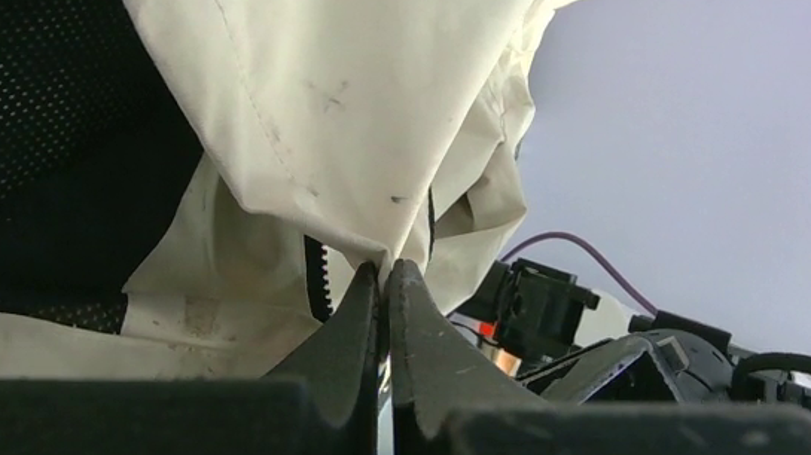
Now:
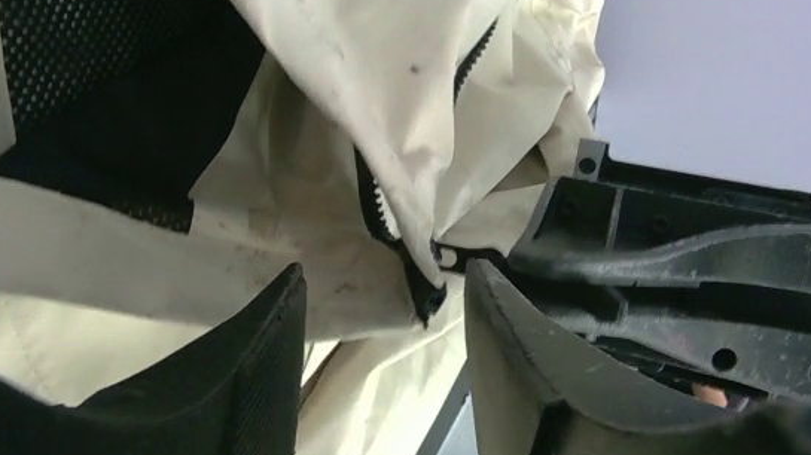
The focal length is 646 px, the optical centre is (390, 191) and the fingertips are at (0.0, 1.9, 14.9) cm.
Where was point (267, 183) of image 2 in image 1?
[207, 268]
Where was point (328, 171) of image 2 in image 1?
[275, 259]
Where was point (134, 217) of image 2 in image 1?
[61, 324]
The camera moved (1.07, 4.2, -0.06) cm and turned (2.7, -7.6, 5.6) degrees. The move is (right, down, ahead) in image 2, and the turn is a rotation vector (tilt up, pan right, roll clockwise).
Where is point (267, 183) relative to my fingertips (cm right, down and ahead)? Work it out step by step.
Same point in image 1: (207, 268)
Lens distortion: small
Without the rotation = (207, 268) rotated by (-2.7, 7.6, -5.6) degrees = (305, 310)
Shift in y = 310 − 183 = 127 px
Pixels from centre = 310 − 191 = 119 px
Depth = (focal length × move down − pixels from centre × move ahead) ÷ shift = (646 × 4.2 − 119 × (-0.06)) ÷ 127 = (2713.2 − (-7.14)) ÷ 127 = 2720.34 ÷ 127 = 21.4 cm
Right of the camera = (x − centre x) × depth ÷ focal length = (267 − 390) × 21.4 ÷ 646 = -4.1 cm
Down from the camera = (y − centre y) × depth ÷ focal length = (183 − 191) × 21.4 ÷ 646 = -0.3 cm
From the fingertips = (right, down, depth) − fingertips = (-4.1, -0.3, 21.4) − (0.0, 1.9, 14.9) = (-4.1, -2.2, 6.5) cm
Between the fingers? no
